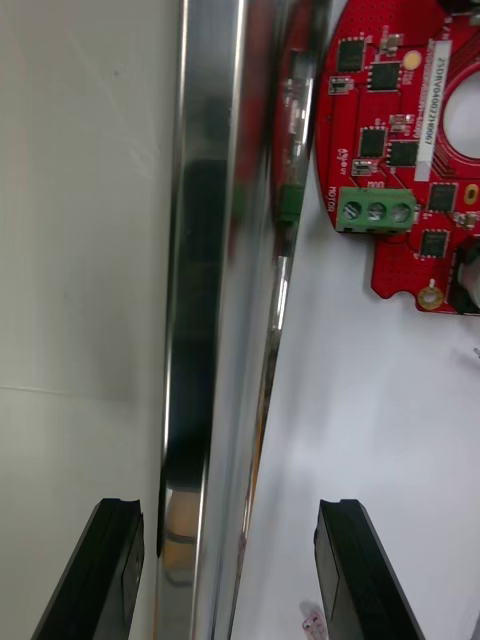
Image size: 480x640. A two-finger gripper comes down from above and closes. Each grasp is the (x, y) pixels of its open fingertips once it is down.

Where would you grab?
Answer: [[360, 276], [377, 137]]

